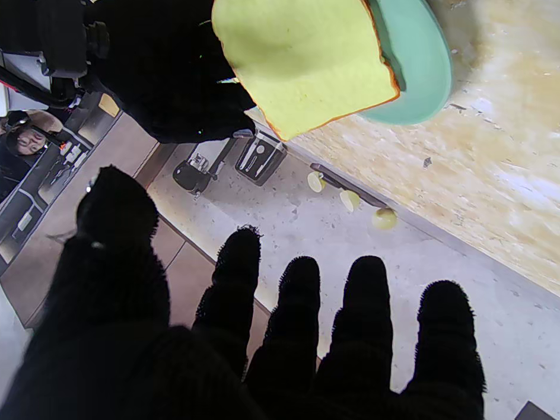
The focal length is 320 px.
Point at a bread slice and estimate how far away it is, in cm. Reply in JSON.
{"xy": [312, 70], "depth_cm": 23.3}
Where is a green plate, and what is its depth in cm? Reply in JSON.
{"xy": [413, 42], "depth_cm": 18.8}
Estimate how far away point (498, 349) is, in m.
0.495
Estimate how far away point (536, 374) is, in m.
0.466
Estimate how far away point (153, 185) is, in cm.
82.7
